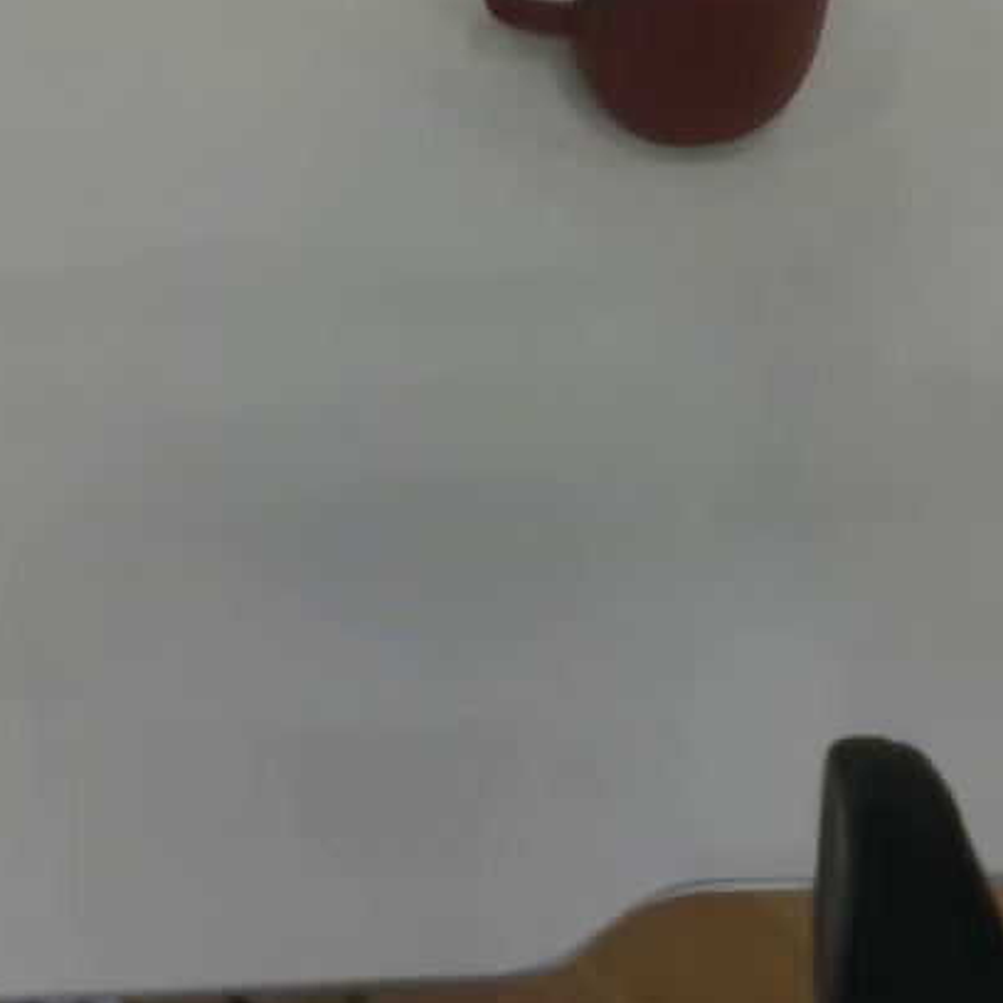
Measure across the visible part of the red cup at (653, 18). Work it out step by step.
Actual span ≈ 12.6 cm
Opposite edges: (496, 18), (824, 18)
Span in the image = 824 − 496 = 328 px
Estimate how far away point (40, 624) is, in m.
0.483
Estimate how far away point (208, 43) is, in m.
0.577
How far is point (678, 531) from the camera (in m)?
0.512
